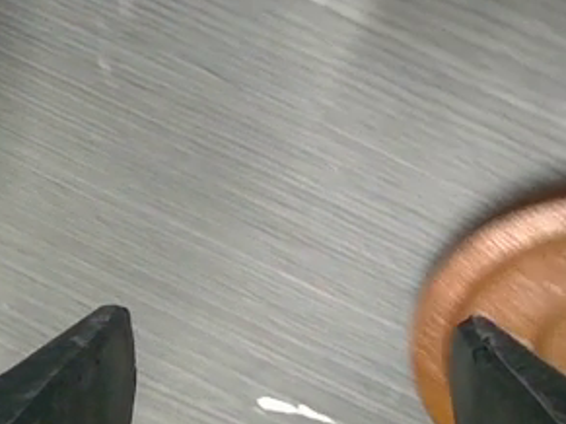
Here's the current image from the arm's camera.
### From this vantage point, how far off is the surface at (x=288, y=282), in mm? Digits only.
265

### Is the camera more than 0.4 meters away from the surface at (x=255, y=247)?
no

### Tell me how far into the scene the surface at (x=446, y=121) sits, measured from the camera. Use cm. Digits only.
22.4

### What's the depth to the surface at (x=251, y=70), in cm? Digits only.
23.3

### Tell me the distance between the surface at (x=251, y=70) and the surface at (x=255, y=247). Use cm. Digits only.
5.7

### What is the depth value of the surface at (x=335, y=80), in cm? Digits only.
22.7

